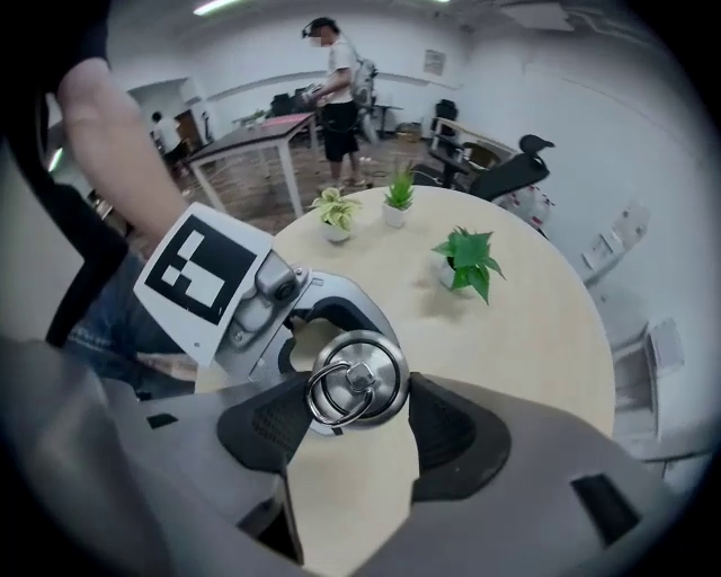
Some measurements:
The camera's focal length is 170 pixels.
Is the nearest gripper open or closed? It is partly closed, with its jaws around a round metal object that has a ring on top.
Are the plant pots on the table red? No, they're white.
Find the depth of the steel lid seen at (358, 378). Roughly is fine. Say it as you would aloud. Nine centimetres.
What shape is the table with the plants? The table is round.
